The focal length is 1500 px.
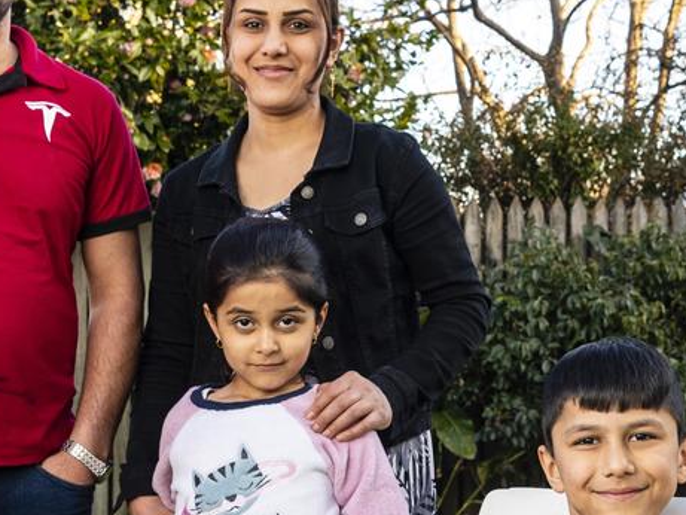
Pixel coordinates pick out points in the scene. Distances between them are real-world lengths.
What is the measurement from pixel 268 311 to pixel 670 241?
16.7 ft

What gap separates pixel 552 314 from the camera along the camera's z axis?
23.5 ft

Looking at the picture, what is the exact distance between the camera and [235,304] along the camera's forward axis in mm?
2685

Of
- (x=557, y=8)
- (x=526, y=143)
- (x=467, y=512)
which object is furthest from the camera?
(x=557, y=8)

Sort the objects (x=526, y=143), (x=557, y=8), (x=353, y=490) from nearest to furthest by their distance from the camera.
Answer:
(x=353, y=490) → (x=526, y=143) → (x=557, y=8)

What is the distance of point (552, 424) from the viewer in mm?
2527

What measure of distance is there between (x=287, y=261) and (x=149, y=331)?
1.51 ft

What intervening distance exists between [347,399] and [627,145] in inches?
301

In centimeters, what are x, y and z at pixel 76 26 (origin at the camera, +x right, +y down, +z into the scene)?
(-113, -98, 664)

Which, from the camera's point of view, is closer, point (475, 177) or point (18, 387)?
point (18, 387)

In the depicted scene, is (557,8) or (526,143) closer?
(526,143)

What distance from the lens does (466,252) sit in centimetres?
299

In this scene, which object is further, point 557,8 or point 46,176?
point 557,8

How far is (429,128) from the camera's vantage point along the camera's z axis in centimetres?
1100

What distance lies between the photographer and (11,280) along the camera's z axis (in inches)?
111

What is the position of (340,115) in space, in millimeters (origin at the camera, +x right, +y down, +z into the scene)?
(-4, -270, 2905)

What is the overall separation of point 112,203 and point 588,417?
1.07 metres

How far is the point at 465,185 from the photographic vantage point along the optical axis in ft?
34.3

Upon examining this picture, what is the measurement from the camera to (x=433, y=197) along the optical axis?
9.54 ft

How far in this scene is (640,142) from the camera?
396 inches

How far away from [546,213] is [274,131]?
5.66 meters

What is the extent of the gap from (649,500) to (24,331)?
1180 millimetres

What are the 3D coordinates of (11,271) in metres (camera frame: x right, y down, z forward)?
(-0.60, 0.03, 2.81)
